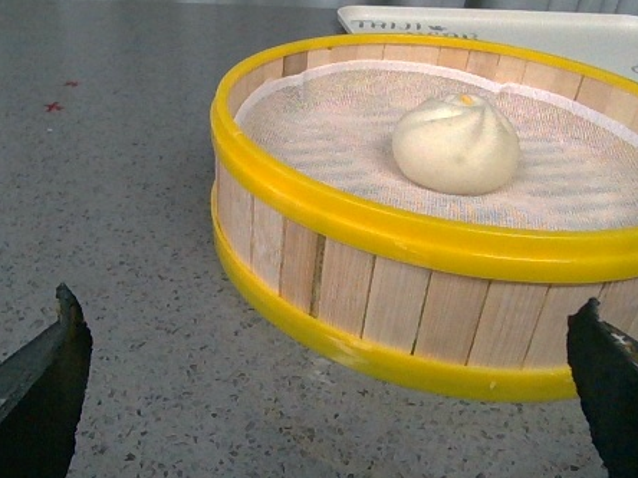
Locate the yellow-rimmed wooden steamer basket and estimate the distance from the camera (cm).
<446, 297>, 18 centimetres
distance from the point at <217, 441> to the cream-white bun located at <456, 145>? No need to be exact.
Straight line: 16 centimetres.
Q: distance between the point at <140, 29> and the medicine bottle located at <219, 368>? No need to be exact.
I can't answer that: there isn't a medicine bottle in the photo.
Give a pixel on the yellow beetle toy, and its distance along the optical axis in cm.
The camera can't see the yellow beetle toy from here.
